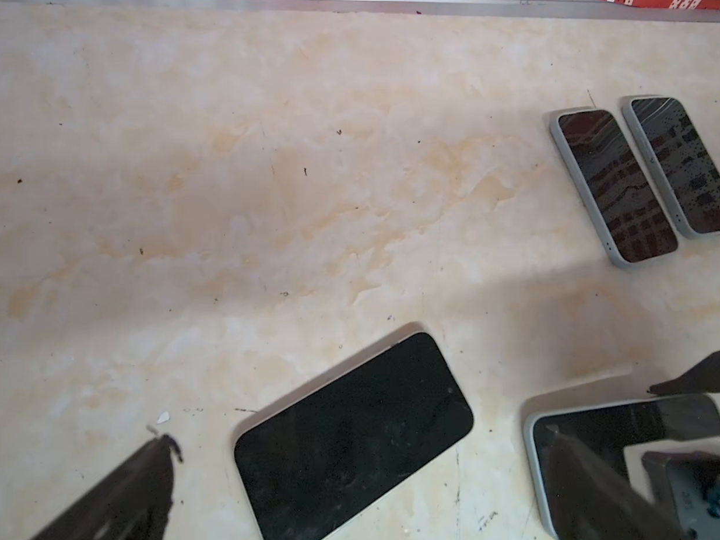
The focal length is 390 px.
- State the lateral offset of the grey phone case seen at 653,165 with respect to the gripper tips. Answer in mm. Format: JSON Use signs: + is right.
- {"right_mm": 295}
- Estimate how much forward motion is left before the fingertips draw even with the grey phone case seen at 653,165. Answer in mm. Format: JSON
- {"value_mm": 315}
